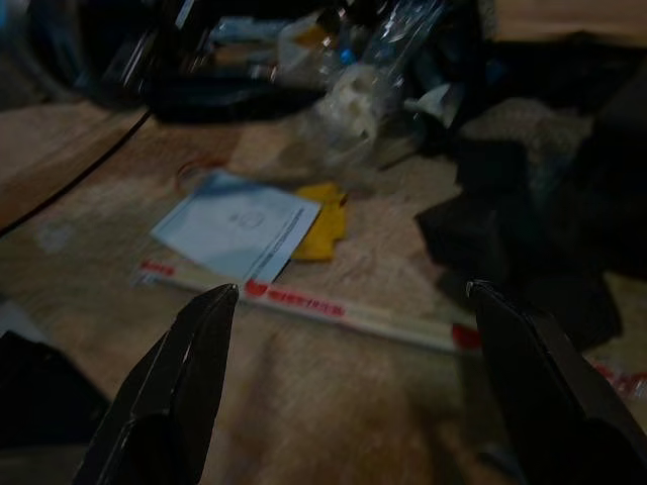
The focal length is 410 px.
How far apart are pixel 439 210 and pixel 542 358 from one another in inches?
3.24

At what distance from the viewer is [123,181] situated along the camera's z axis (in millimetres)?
280

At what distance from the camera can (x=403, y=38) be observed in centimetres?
20.4

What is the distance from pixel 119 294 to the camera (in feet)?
0.685

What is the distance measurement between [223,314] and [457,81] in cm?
17.1

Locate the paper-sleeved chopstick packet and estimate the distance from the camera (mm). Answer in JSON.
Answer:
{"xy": [348, 312], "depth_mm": 172}

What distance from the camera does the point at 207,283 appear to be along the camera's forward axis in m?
0.199

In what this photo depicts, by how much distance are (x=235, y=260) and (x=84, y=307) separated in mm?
79

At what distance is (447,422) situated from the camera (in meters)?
0.140

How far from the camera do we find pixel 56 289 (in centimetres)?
22.2

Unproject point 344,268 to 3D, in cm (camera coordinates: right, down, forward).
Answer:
(1.1, 1.3, 19.0)

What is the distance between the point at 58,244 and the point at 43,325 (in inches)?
2.43

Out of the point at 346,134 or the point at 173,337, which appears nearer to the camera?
the point at 173,337

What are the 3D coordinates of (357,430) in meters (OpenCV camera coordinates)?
(0.013, 0.066, 0.144)

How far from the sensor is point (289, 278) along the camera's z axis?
0.637 ft

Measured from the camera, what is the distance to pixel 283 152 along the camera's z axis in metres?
0.264

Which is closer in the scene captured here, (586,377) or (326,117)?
(586,377)

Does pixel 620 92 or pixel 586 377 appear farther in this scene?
pixel 620 92
